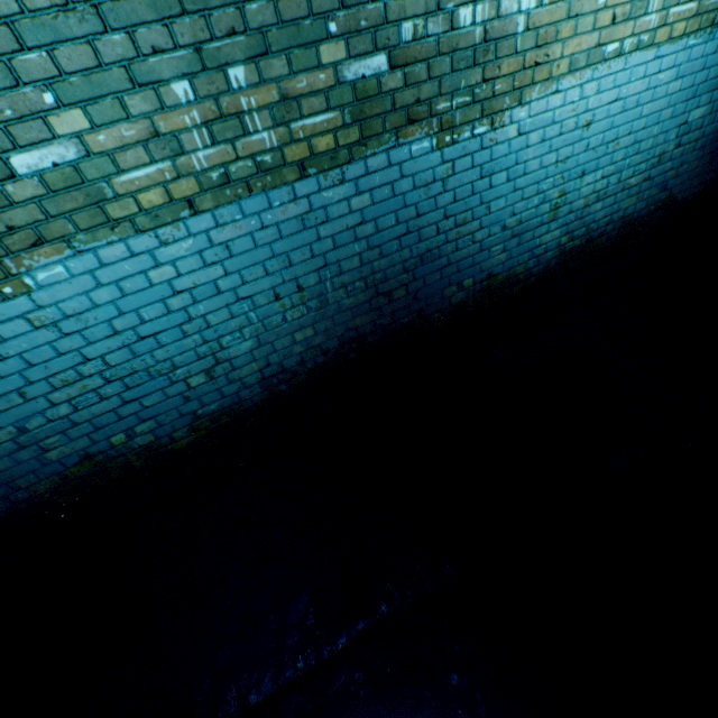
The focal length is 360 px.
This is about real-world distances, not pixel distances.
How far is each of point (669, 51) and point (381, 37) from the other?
2402 millimetres

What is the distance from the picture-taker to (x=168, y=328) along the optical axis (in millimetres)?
2203

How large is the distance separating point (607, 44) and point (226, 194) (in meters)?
2.73

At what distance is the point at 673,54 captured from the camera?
2689 mm

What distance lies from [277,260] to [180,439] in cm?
150

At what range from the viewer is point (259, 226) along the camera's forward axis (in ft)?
6.93

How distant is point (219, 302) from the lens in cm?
225

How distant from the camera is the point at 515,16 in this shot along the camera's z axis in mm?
2076

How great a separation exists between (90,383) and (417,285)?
2.31m

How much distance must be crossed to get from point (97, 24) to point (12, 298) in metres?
1.30

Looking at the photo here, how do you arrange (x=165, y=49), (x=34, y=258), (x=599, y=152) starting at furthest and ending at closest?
(x=599, y=152) → (x=34, y=258) → (x=165, y=49)

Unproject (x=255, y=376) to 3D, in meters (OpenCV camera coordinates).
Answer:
(-0.76, 0.13, 2.64)

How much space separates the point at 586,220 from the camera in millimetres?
3230

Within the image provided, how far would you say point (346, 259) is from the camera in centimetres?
246

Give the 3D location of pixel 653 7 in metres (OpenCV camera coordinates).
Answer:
(1.98, -2.36, 2.41)

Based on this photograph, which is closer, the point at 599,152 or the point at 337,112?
the point at 337,112

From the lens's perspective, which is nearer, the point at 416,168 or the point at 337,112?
the point at 337,112

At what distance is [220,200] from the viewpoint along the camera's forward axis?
77.1 inches

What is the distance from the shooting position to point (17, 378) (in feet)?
6.57

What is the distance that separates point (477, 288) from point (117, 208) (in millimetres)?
2595

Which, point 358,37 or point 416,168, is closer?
point 358,37

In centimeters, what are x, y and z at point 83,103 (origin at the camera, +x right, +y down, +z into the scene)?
(-118, -109, 153)

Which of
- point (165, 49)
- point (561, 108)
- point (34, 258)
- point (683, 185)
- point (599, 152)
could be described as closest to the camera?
point (165, 49)
